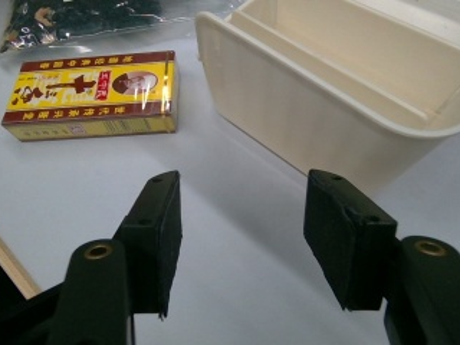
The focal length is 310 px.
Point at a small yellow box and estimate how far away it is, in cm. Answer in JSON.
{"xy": [97, 97], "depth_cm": 21.8}
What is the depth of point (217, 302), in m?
0.17
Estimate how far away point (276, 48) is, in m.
0.18
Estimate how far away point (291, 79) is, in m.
0.13
